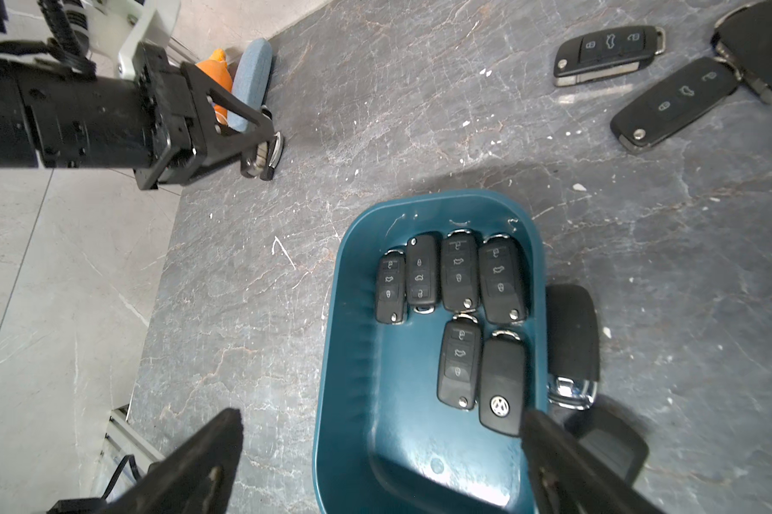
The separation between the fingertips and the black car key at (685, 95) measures 27.4 centimeters.
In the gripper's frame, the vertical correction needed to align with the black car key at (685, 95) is 9.2 centimeters up.
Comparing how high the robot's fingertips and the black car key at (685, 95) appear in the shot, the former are lower.
